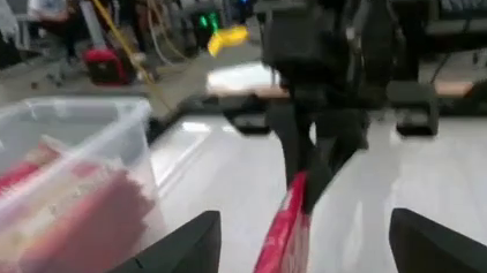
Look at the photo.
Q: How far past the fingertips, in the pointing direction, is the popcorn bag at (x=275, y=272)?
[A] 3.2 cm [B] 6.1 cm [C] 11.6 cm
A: B
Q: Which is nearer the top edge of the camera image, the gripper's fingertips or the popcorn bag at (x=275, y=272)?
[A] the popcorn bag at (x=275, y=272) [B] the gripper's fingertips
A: B
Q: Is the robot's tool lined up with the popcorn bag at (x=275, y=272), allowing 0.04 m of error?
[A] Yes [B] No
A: B
